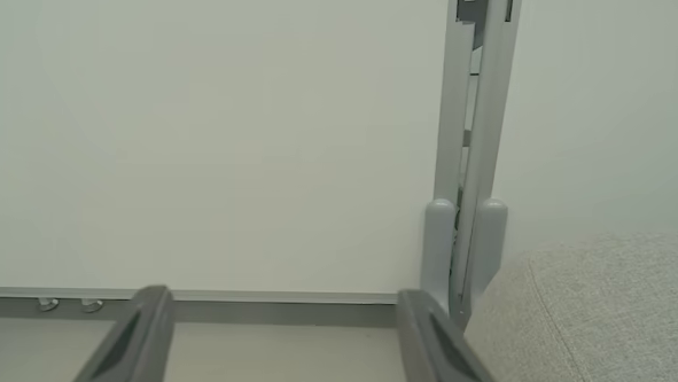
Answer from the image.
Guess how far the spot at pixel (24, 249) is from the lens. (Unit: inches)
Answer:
roughly 33.6in
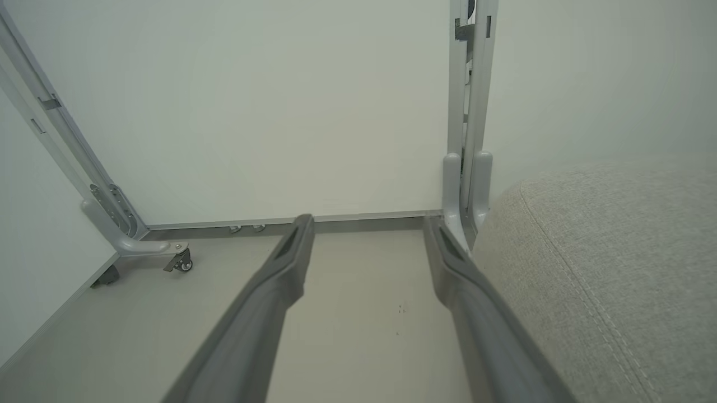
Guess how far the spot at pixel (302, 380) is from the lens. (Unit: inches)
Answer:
roughly 19.4in
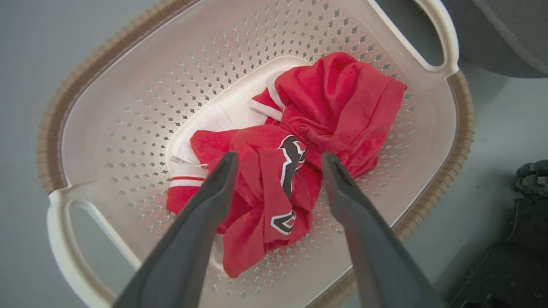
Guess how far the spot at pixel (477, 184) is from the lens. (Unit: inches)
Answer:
roughly 13.7in
